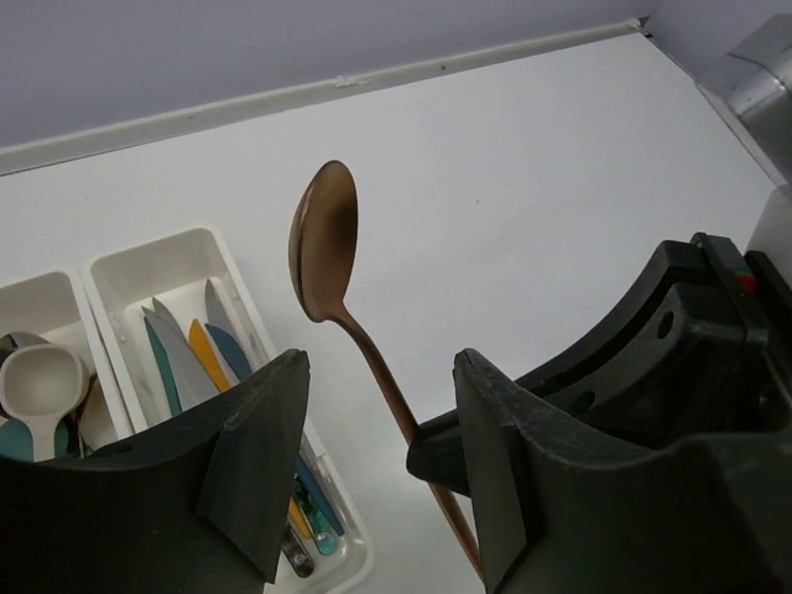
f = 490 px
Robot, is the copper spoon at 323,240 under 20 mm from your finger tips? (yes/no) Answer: no
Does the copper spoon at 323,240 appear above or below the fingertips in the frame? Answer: above
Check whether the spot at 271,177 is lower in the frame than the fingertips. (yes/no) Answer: no
